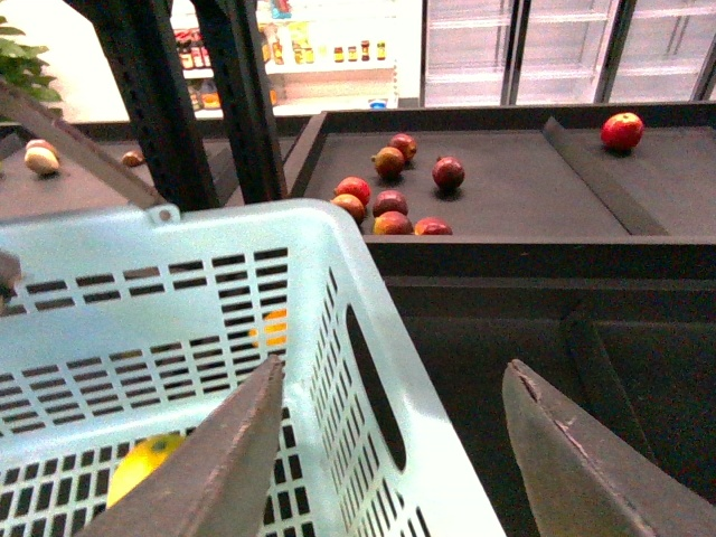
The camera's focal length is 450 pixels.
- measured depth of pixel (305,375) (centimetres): 40.3
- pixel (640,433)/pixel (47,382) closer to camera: pixel (47,382)
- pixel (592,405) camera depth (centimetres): 59.5
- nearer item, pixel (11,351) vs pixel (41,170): pixel (11,351)
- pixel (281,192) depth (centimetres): 76.9
